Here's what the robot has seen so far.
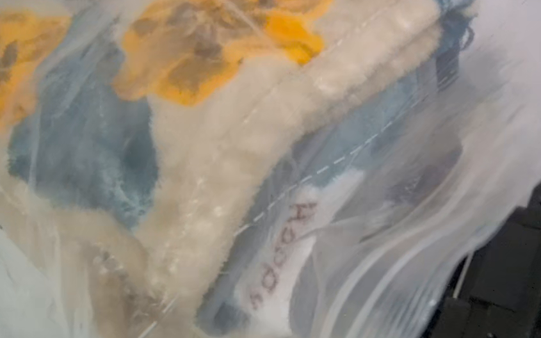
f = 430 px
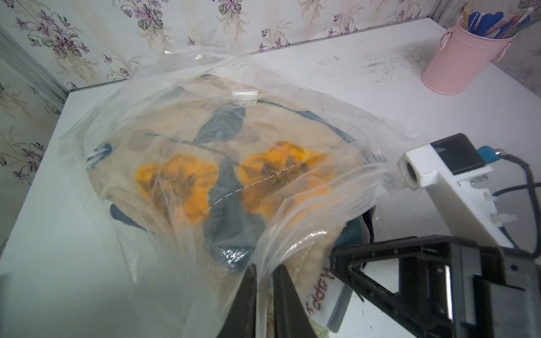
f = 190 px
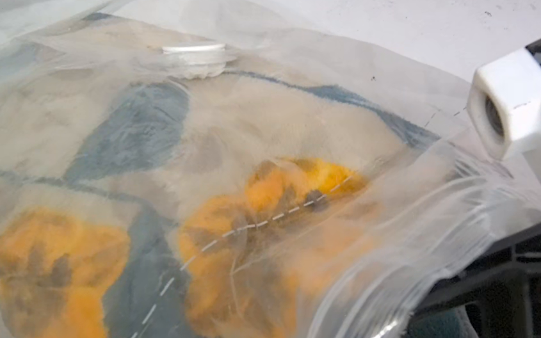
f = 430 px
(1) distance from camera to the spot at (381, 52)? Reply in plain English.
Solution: The spot at (381, 52) is at a depth of 463 millimeters.
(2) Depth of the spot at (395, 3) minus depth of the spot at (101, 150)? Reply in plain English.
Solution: Along the viewing axis, the spot at (395, 3) lies beyond the spot at (101, 150) by 164 millimeters.
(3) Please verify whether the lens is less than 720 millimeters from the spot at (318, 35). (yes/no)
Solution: Yes
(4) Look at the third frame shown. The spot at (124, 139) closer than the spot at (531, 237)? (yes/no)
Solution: No
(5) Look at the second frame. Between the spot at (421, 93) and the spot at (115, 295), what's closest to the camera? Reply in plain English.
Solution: For the spot at (421, 93) versus the spot at (115, 295), closer to the camera is the spot at (115, 295).
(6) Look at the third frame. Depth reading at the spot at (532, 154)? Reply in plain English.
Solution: The distance between the lens and the spot at (532, 154) is 174 millimeters.
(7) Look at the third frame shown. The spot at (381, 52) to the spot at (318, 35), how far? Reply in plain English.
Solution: Taking depth into account, the spot at (381, 52) and the spot at (318, 35) are 73 millimeters apart.
